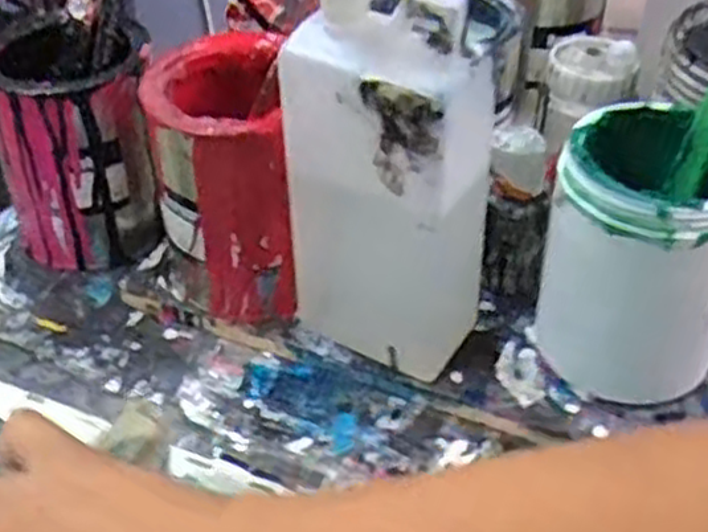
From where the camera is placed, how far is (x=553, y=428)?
1.719 ft

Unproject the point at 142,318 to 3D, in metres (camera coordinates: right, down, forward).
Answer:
(-0.137, 0.034, 0.605)

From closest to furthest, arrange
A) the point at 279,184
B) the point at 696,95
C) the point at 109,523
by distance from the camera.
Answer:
the point at 109,523 → the point at 279,184 → the point at 696,95

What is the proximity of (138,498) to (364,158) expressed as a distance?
0.657ft

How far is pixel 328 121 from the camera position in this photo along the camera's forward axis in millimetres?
456

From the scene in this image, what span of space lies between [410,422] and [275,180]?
0.519 feet

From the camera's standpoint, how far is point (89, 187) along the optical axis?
1.976ft

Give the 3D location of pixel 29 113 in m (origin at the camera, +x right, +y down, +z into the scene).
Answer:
(-0.200, -0.094, 0.573)

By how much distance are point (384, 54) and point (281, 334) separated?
0.676 ft

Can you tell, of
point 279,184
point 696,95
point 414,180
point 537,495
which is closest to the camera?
point 537,495

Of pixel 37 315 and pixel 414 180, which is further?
pixel 37 315

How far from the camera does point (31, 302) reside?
62.7 cm

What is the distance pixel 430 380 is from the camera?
1.779 feet

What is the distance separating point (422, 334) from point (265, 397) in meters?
0.104

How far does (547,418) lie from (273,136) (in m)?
0.218

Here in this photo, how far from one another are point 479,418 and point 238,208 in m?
0.181

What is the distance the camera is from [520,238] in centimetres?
56.3

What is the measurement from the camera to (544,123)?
2.139 feet

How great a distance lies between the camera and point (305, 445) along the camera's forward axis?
1.734ft

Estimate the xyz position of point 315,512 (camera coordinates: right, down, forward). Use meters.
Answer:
(-0.013, 0.083, 0.317)

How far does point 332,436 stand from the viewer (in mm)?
532

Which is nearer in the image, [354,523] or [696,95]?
[354,523]

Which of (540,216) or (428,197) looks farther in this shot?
(540,216)
